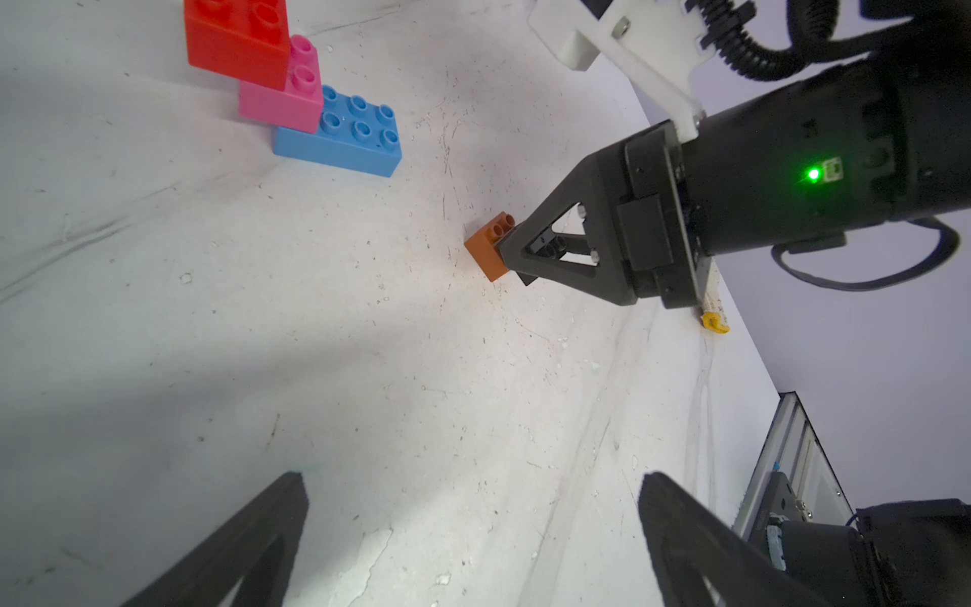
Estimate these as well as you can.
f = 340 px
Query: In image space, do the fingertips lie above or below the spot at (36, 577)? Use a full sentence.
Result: In the 2D image, the fingertips are above the spot at (36, 577).
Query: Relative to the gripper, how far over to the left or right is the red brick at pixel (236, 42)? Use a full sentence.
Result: With respect to the gripper tips, the lateral displacement of the red brick at pixel (236, 42) is 8.6 centimetres left.
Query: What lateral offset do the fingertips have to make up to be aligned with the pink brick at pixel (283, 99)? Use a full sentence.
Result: I need to move sideways to line up with the pink brick at pixel (283, 99), and the move is 8.3 centimetres left.
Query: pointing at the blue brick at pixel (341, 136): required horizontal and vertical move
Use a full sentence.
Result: To point right at the blue brick at pixel (341, 136), I need to shift 7.1 centimetres left and 7.9 centimetres up.
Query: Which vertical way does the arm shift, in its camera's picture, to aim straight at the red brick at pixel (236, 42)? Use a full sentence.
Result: Per the wrist feed, pointing the jaws at the red brick at pixel (236, 42) needs a move up.
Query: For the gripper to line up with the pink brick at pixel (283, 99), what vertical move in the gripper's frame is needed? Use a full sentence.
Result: In the gripper's own frame, the pink brick at pixel (283, 99)'s up/down displacement from the approach line is 9.3 centimetres up.
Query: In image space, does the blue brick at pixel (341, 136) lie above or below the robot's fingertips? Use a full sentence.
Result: In the 2D image, the blue brick at pixel (341, 136) is above the robot's fingertips.
